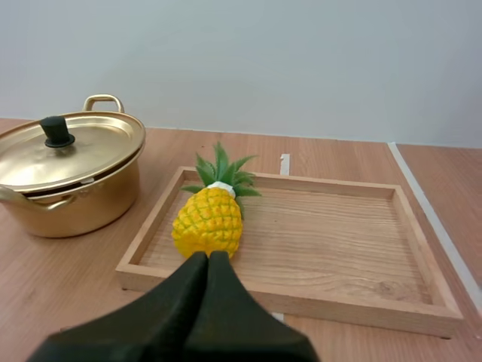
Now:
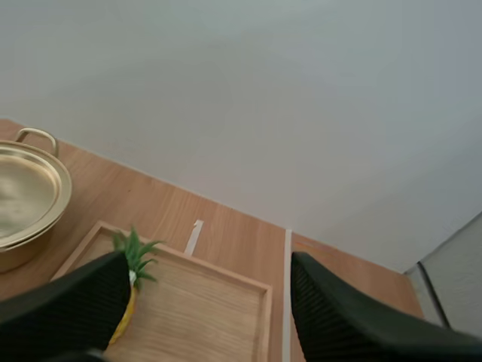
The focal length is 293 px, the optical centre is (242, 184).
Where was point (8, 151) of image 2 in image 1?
[80, 120]
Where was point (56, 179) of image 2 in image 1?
[127, 127]
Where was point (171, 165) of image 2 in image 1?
[237, 110]
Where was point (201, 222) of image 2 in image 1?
[287, 155]
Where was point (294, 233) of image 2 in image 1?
[398, 144]
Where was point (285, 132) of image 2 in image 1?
[350, 13]
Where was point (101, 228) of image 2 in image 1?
[184, 171]
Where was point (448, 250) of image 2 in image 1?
out of view
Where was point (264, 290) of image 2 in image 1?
[391, 191]
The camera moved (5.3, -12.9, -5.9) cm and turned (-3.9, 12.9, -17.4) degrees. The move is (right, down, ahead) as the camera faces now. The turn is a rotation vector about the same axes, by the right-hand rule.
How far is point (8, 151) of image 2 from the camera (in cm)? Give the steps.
Same point in image 1: (80, 120)
Lens distortion: small
Corrected for the turn = (80, 120) rotated by (3.9, -12.9, 17.4) degrees = (12, 21)
Disparity in y = 21 - 151 = -130 px
Pixels from centre = 21 - 184 = -163 px
Depth = (focal length * move down - pixels from centre * move ahead) / disparity = (293 * (-12.9) - (-163) * (-5.9)) / (-130) = (-3779.7 - 961.7) / (-130) = -4741.4 / (-130) = 36.5 cm
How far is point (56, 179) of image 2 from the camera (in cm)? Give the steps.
Same point in image 1: (127, 127)
Lens distortion: small
Corrected for the turn = (127, 127) rotated by (3.9, -12.9, 17.4) degrees = (70, 51)
Disparity in y = 51 - 179 = -128 px
Pixels from centre = 51 - 184 = -133 px
Depth = (focal length * move down - pixels from centre * move ahead) / disparity = (293 * (-12.9) - (-133) * (-5.9)) / (-128) = (-3779.7 - 784.7) / (-128) = -4564.4 / (-128) = 35.7 cm
